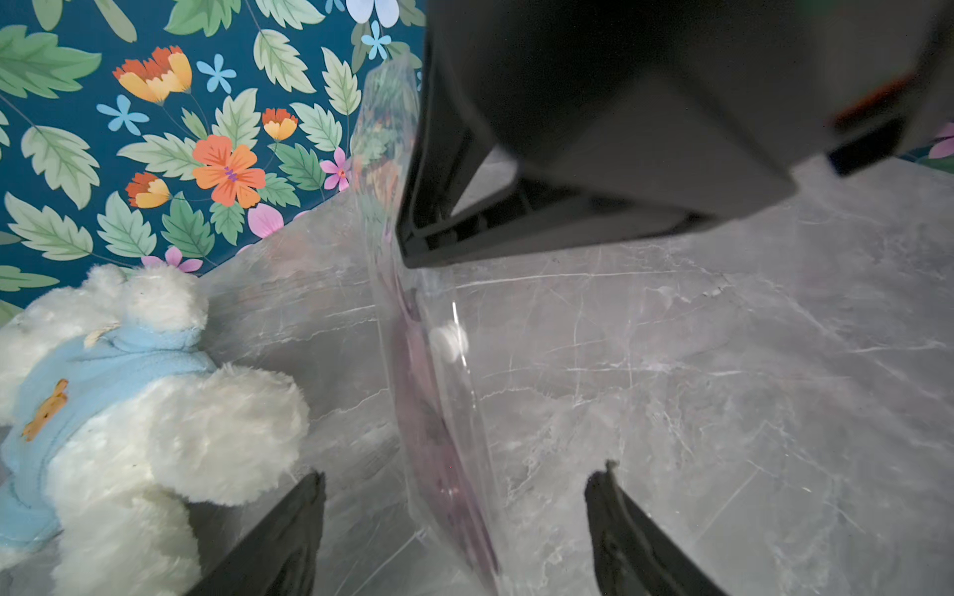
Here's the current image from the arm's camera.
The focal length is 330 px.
In which direction and by how much should the end effector translate sideways to align with the white plush bear? Measure in m. Tell me briefly.
=> Best guess: 0.135 metres to the left.
Along the gripper's axis, how far is the white plush bear ahead of the jaws? Measure in m. Tell me briefly.
=> 0.063 metres in the pointing direction.
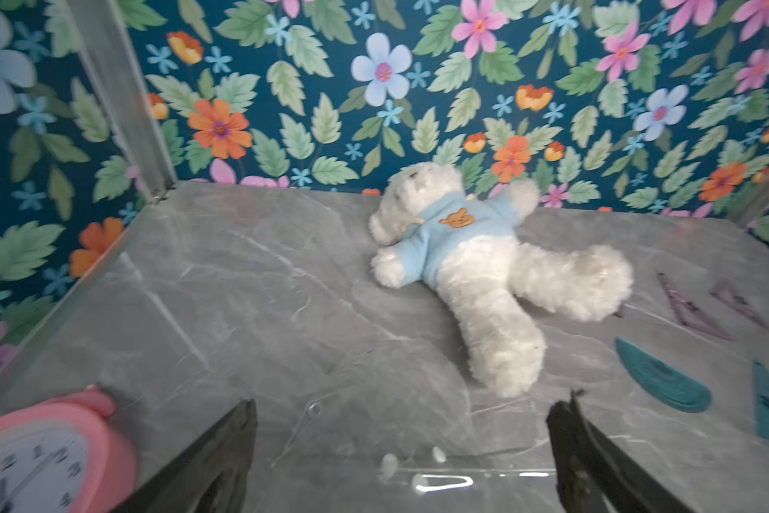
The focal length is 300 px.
In which direction and by how much should the end effector translate sideways to align with the pink alarm clock? Measure in m. Tell me briefly.
=> Best guess: 0.210 metres to the left.
Along the gripper's axis, how far is the white teddy bear ahead of the jaws? Measure in m. Tell me briefly.
=> 0.229 metres in the pointing direction.
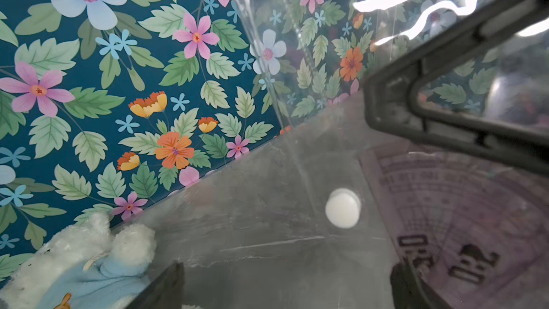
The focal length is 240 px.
In which direction and by how much should the end effector translate sideways to align with the white plush bear? Measure in m. Tell me briefly.
=> Best guess: 0.259 metres to the left.
Along the gripper's axis, how far is the white plush bear ahead of the jaws? Measure in m. Tell me briefly.
=> 0.135 metres in the pointing direction.
